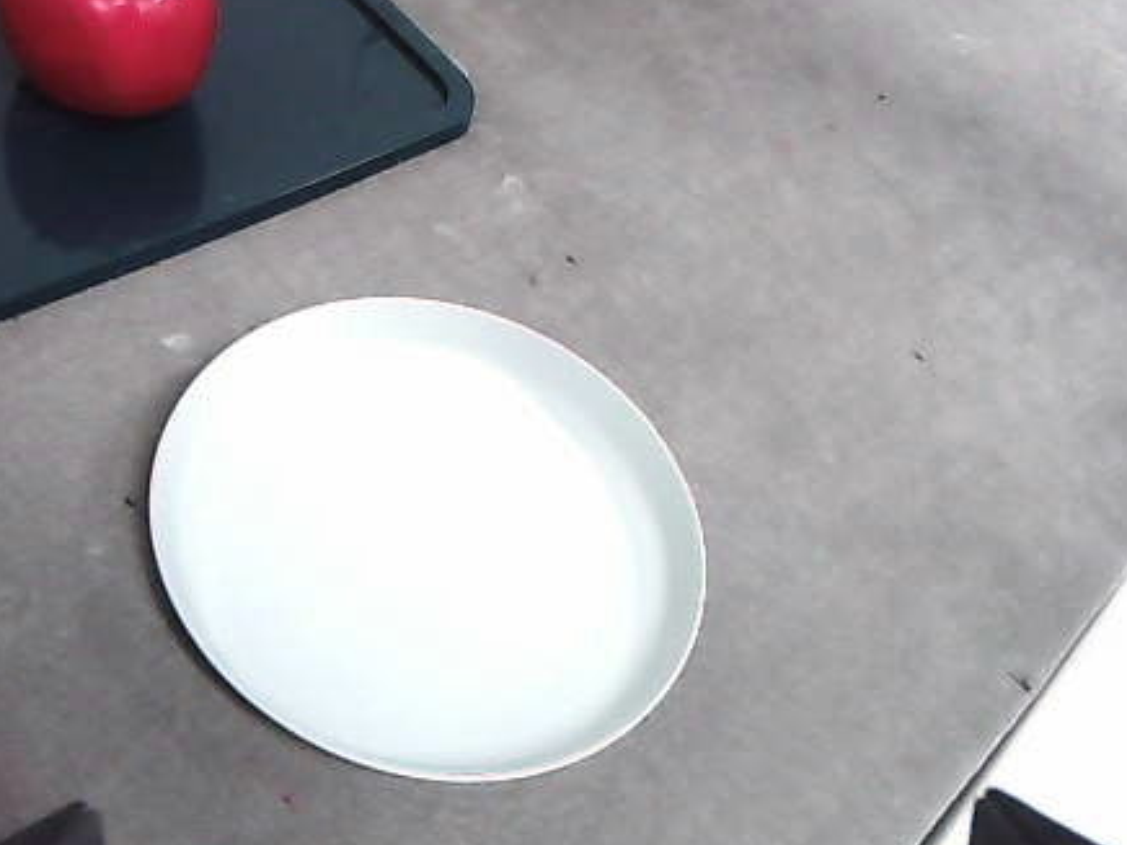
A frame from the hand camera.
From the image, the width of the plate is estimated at 7.4 in.
